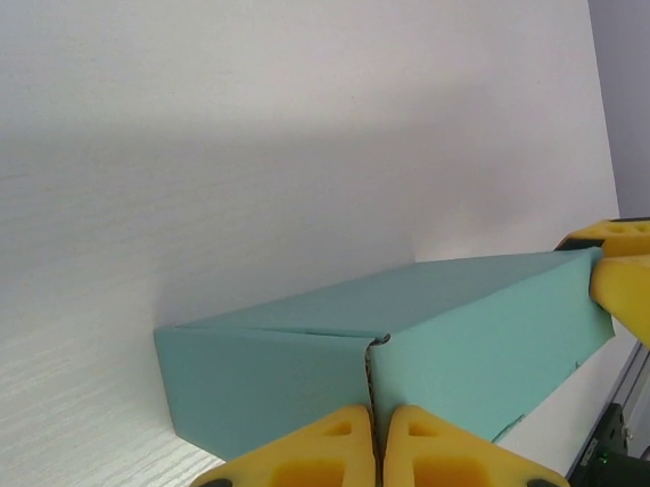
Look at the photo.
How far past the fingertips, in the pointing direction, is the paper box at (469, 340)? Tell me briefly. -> Estimated 0.026 m.
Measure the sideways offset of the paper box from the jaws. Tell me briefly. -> That's 0.025 m right.
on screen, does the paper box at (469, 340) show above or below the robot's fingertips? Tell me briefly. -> The paper box at (469, 340) appears above the robot's fingertips in the shot.
